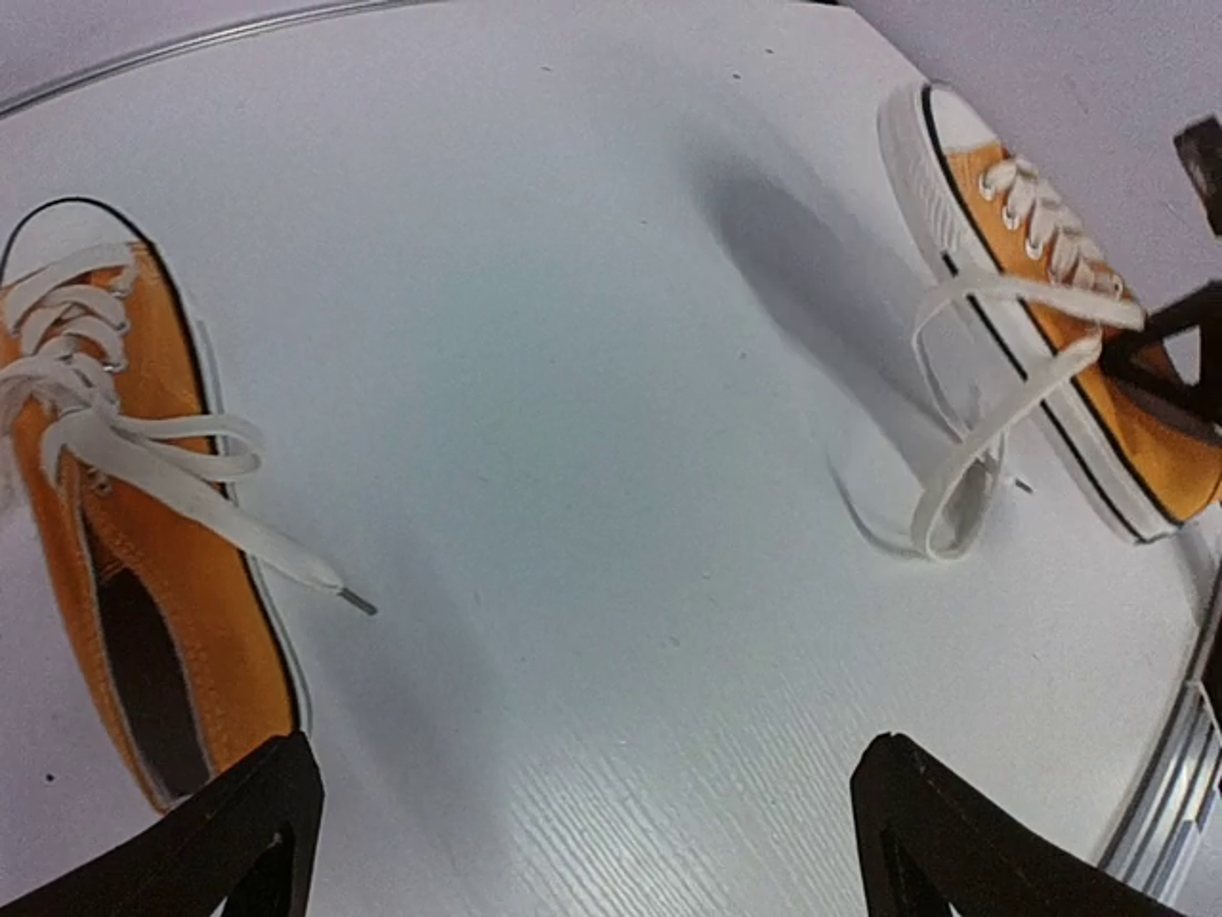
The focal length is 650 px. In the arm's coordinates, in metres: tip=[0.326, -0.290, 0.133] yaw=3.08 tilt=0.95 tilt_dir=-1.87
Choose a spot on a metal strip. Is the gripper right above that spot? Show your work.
Metal strip: at (243, 29)
Spot straight below the gripper: (480, 758)
Gap right in the image ~ -0.196 m
Gap up in the image ~ 0.386 m
Image right, in the arm's axes = (cos(yaw), sin(yaw)) = (cos(3.08), sin(3.08)) = (-0.998, 0.062)
Image up, in the arm's axes = (-sin(yaw), cos(yaw)) = (-0.062, -0.998)
Move = gap right * image right + gap up * image up = -0.196 * (-0.998, 0.062) + 0.386 * (-0.062, -0.998) = (0.172, -0.397) m
Goal = tip + move = (0.326, -0.290) + (0.172, -0.397) = (0.498, -0.687) m
Length of the move = sqrt(0.172**2 + (-0.397)**2) = 0.433 m
Lined up (within 0.02 m)? 0.433 >= 0.02, so no
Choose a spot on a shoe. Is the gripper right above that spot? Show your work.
Shoe: at (128, 463)
Spot straight below the gripper: (480, 758)
Gap right in the image ~ -0.113 m
Gap up in the image ~ 0.067 m
Image right, in the arm's axes = (cos(yaw), sin(yaw)) = (cos(3.08), sin(3.08)) = (-0.998, 0.062)
Image up, in the arm's axes = (-sin(yaw), cos(yaw)) = (-0.062, -0.998)
Move = gap right * image right + gap up * image up = -0.113 * (-0.998, 0.062) + 0.067 * (-0.062, -0.998) = (0.109, -0.074) m
Goal = tip + move = (0.326, -0.290) + (0.109, -0.074) = (0.435, -0.364) m
Length of the move = sqrt(0.109**2 + (-0.074)**2) = 0.132 m
Lined up (within 0.02 m)? 0.132 >= 0.02, so no
